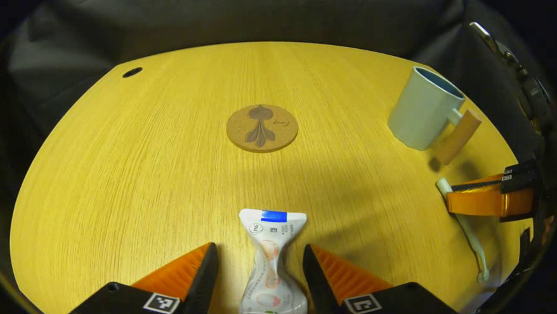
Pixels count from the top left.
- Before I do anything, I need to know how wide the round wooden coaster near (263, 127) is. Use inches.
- 3.0 in.
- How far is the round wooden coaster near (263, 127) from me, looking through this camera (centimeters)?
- 21.1 cm.
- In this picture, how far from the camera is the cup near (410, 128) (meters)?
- 0.188 m.
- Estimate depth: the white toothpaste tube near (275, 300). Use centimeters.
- 10.0 cm.
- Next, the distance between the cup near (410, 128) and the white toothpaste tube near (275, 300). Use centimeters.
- 23.6 cm.
